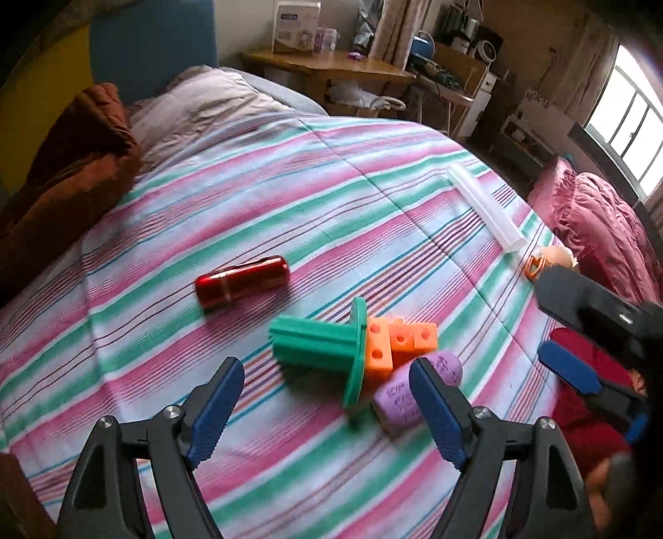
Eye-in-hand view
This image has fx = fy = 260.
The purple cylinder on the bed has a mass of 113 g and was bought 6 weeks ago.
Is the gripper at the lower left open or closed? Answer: Open
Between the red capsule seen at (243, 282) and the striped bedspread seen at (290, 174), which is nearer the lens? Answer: the red capsule
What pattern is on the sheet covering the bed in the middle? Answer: Multicoloured stripes
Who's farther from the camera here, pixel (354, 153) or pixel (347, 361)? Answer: pixel (354, 153)
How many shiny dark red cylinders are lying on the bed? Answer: One
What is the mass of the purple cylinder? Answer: The purple cylinder has a mass of 113 g.
